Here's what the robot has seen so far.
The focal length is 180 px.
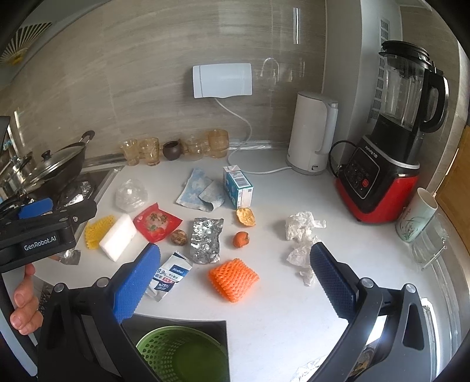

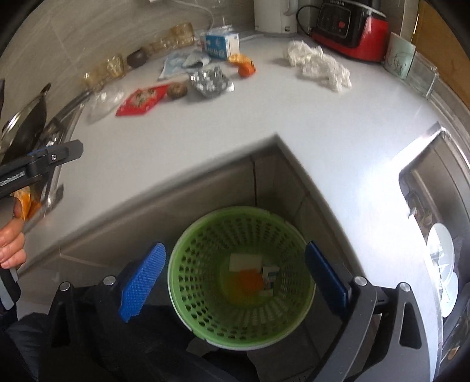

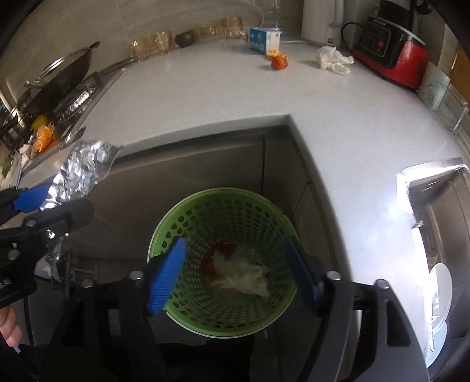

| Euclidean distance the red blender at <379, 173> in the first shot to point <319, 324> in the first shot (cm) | 35 |
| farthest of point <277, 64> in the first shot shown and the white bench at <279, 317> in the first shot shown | point <277, 64> in the first shot shown |
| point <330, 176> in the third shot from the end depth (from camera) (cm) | 56 |
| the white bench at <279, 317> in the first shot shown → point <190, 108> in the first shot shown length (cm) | 65 |
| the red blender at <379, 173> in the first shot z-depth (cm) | 32 |
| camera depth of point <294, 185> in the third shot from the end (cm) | 52 |
